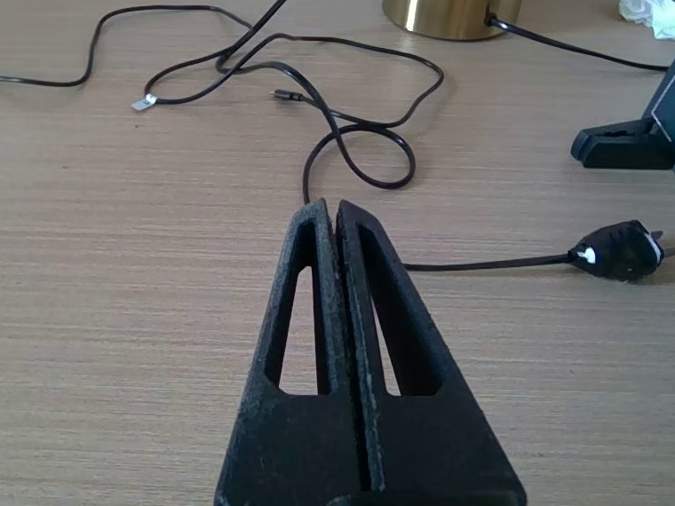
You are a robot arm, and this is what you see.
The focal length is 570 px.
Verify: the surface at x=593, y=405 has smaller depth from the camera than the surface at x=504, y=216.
yes
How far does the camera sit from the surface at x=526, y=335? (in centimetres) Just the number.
29.5
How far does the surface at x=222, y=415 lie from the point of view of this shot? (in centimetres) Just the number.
25.1
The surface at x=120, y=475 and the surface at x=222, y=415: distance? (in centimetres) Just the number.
4.8
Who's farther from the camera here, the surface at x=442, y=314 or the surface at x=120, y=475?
surface at x=442, y=314
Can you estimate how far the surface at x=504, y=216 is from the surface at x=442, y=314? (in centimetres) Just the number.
8.8
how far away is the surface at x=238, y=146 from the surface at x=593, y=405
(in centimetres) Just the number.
25.1
